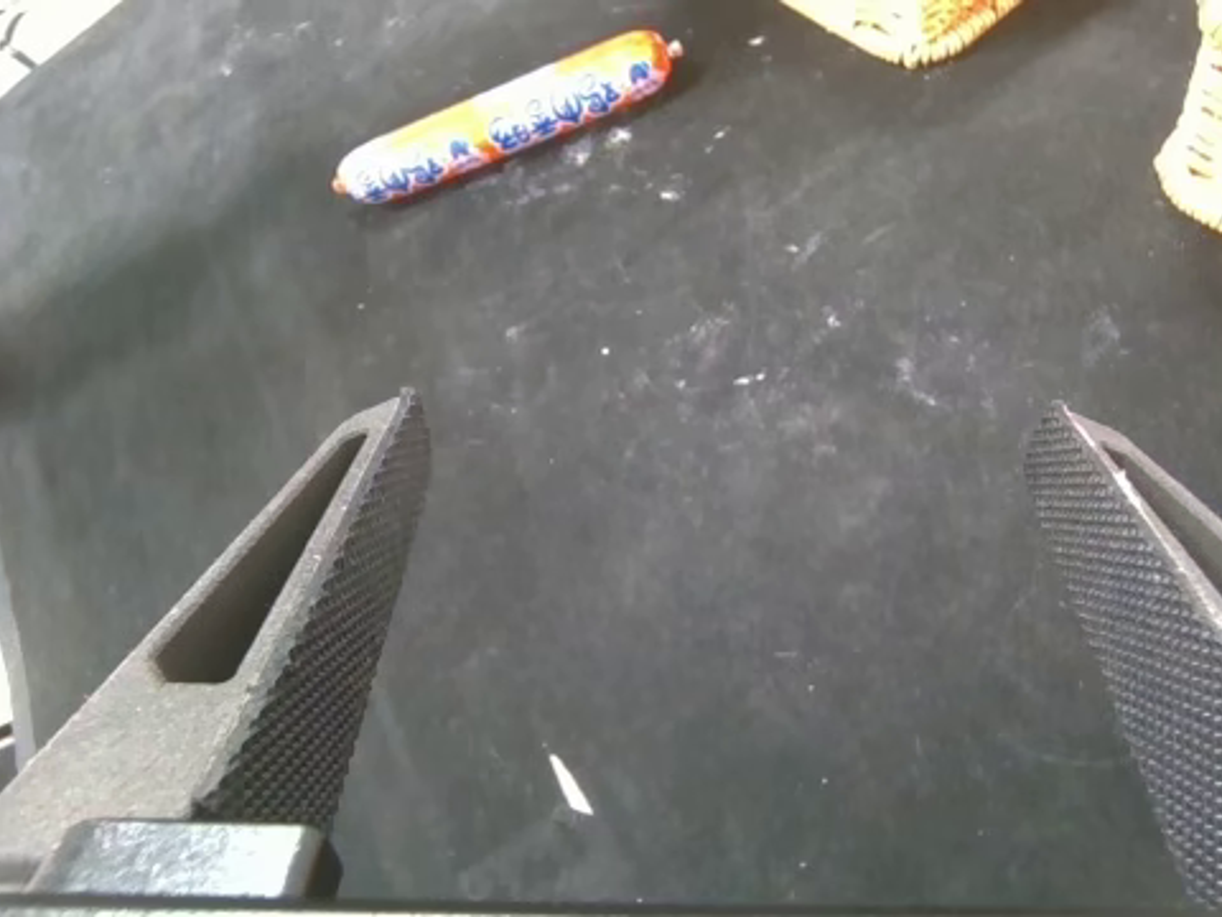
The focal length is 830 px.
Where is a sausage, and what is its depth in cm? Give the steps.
Position in the image: (612, 75)
Edge pixels: (338, 192), (680, 47)
Span in the image = sqrt((680 - 338)^2 + (192 - 47)^2) = 371 px
Physical span: about 17.6 cm
Depth = focal length * physical span / span in the image = 830 * 17.6 / 371 = 39.4 cm
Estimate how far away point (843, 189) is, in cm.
31.9
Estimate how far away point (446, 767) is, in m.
0.272
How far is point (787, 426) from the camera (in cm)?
28.4
